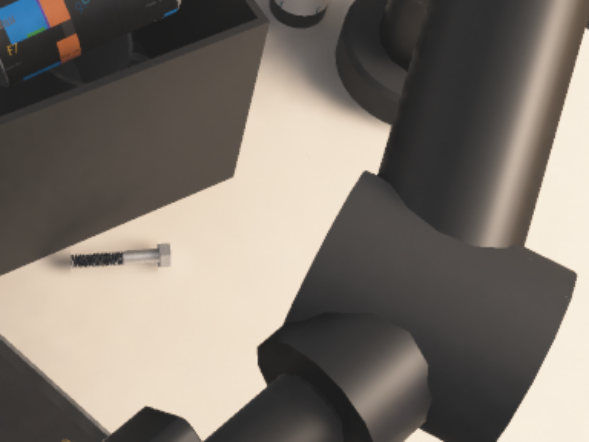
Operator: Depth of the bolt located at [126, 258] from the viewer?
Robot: 809 millimeters.
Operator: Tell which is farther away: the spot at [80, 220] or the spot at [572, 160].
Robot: The spot at [572, 160].
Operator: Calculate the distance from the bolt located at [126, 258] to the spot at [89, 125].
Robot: 129 millimeters.
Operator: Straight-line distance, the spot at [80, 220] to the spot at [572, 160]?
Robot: 370 millimeters.
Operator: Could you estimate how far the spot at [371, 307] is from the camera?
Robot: 528 millimeters.
